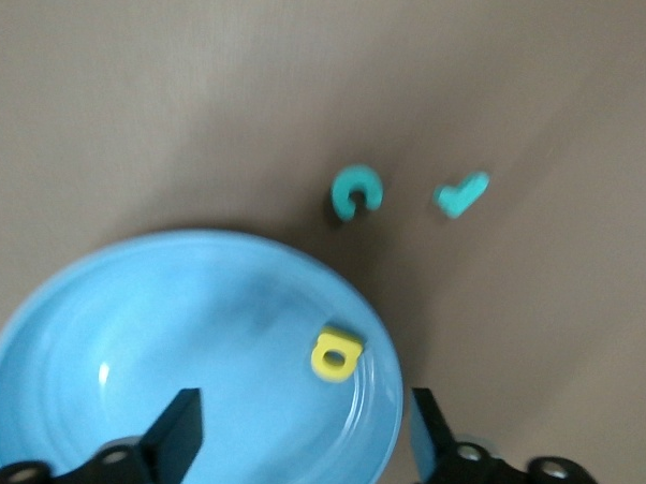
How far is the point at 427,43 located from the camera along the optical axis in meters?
0.19

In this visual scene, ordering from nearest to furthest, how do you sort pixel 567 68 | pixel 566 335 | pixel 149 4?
pixel 149 4 → pixel 567 68 → pixel 566 335

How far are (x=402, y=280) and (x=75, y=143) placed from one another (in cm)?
17.0

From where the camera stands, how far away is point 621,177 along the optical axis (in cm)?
22.4

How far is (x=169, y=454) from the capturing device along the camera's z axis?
12.4cm

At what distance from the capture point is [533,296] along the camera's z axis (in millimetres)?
238

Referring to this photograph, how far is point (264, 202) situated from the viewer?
203 millimetres

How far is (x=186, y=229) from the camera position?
0.664ft

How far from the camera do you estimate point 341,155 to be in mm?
202

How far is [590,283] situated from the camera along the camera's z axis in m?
0.24

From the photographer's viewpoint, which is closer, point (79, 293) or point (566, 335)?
point (79, 293)

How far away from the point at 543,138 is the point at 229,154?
0.523 feet

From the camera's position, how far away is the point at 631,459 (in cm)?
28.5

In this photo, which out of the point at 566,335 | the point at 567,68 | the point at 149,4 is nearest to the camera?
the point at 149,4

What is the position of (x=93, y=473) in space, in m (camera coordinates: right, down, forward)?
(-0.056, 0.057, 0.102)

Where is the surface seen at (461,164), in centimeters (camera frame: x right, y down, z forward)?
(7.1, -3.9, 21.0)

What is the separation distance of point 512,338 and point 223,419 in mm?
173

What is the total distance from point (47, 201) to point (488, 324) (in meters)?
0.24

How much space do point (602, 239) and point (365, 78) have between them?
0.539 ft

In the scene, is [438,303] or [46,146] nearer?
[46,146]

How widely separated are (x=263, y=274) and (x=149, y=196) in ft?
0.21

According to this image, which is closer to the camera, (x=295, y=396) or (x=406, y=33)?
(x=406, y=33)

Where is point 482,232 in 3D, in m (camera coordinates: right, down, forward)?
(0.086, -0.005, 0.222)
